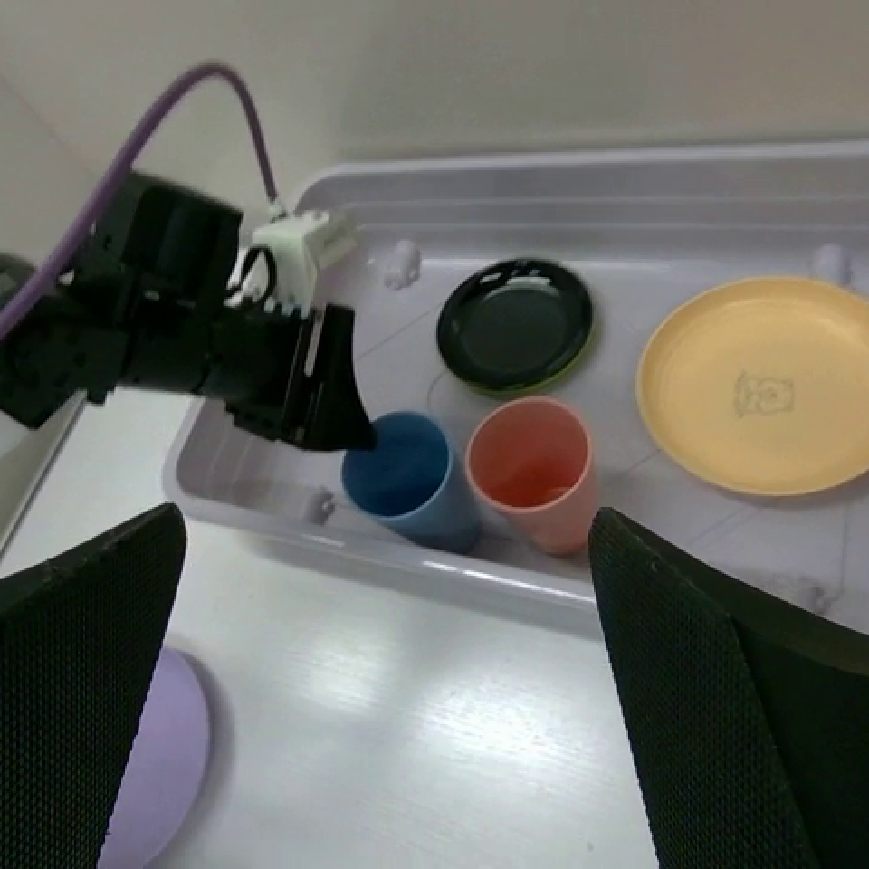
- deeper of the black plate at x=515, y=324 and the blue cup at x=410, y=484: black plate
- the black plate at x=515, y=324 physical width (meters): 0.15
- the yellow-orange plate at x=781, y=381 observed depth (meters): 0.57
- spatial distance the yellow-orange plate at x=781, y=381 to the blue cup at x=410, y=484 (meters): 0.31
